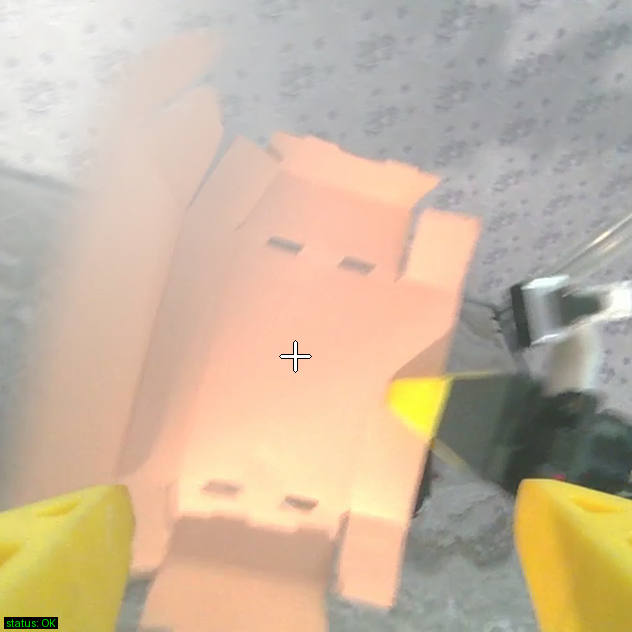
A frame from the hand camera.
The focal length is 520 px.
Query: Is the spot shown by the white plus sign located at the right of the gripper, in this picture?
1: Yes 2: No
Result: 2
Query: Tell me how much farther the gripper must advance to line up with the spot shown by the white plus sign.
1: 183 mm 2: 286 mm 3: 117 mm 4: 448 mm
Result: 1
